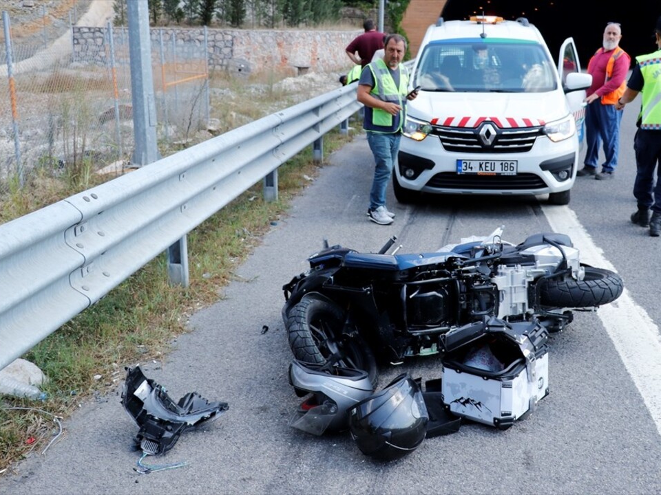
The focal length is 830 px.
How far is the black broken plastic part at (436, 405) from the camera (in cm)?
401.2
